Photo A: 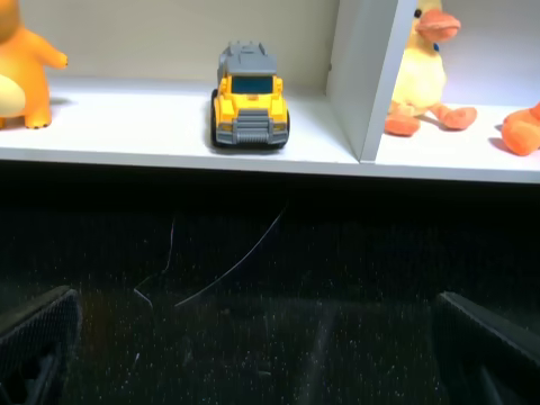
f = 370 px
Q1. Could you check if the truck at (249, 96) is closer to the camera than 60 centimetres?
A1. yes

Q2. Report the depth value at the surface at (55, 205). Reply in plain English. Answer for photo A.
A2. It's roughly 37.2 centimetres from the lens.

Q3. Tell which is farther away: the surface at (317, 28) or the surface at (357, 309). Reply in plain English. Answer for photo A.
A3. That would be the surface at (317, 28).

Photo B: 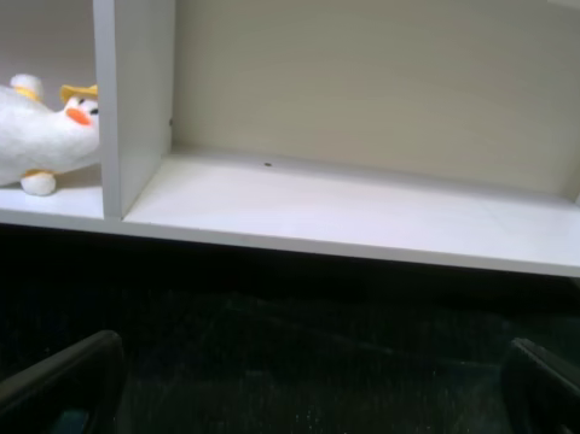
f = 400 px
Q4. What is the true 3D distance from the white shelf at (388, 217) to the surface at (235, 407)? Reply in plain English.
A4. Somewhere around 21.0 centimetres.

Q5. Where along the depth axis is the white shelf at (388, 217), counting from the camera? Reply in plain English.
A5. Its depth is about 37.1 centimetres.

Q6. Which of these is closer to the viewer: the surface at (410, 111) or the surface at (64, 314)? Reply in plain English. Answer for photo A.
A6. The surface at (64, 314), by the look of it.

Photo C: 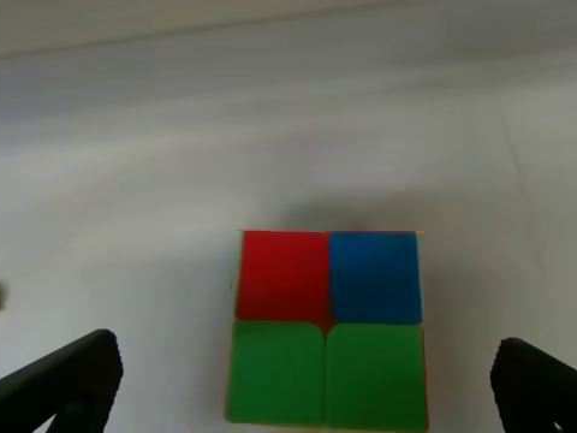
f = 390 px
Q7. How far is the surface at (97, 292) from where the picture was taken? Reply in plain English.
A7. Approximately 16.0 centimetres.

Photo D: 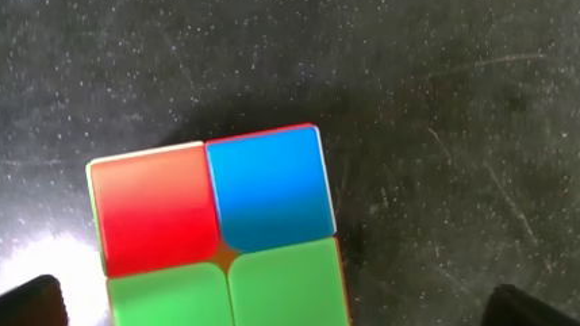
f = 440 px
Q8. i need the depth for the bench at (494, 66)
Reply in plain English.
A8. About 16.0 centimetres from the camera.

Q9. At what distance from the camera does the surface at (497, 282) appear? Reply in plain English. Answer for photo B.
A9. 46.9 centimetres.

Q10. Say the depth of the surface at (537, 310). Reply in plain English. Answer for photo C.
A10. Looks like 14.1 centimetres.

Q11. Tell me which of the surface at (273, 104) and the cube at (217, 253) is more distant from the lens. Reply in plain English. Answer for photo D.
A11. The surface at (273, 104) is further.

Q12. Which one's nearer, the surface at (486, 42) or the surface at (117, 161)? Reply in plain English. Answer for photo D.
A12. Looks like the surface at (117, 161).

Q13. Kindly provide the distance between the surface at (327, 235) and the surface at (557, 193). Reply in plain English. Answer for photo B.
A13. 40.1 centimetres or so.

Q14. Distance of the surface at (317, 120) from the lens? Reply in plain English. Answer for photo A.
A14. 36.8 centimetres, roughly.

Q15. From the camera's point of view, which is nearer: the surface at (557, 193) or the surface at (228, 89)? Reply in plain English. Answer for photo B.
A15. the surface at (228, 89)

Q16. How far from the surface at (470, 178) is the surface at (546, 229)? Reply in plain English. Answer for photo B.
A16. About 12.9 centimetres.

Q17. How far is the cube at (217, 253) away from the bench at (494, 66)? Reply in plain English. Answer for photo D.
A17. Roughly 12.2 centimetres in a straight line.

